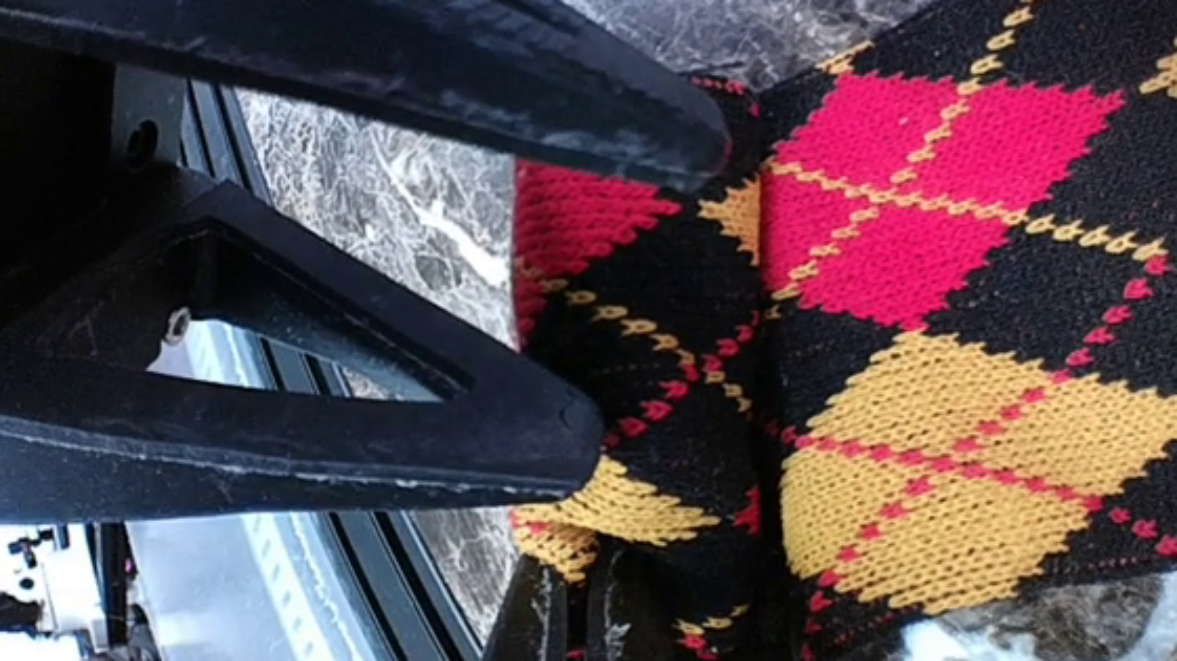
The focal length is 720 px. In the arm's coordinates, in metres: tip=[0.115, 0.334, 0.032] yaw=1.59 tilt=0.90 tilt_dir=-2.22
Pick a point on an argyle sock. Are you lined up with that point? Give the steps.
Argyle sock: pixel (936, 361)
Where the gripper would land if lowered straight down: (684, 542)
Offset right in the picture ≈ 0.044 m
Offset up in the picture ≈ 0.035 m
Picture right, in the arm's axes = (cos(yaw), sin(yaw)) = (cos(1.59), sin(1.59)) = (-0.019, 1.000)
Picture up, in the arm's axes = (-sin(yaw), cos(yaw)) = (-1.000, -0.019)
Move = offset right * picture right + offset up * picture up = 0.044 * (-0.019, 1.000) + 0.035 * (-1.000, -0.019) = (-0.036, 0.043) m
Target = tip + move = (0.115, 0.334) + (-0.036, 0.043) = (0.079, 0.377) m
Distance to move = sqrt((-0.036)^2 + 0.043^2) = 0.056 m
Lined up (within 0.02 m)? 0.056 >= 0.02, so no
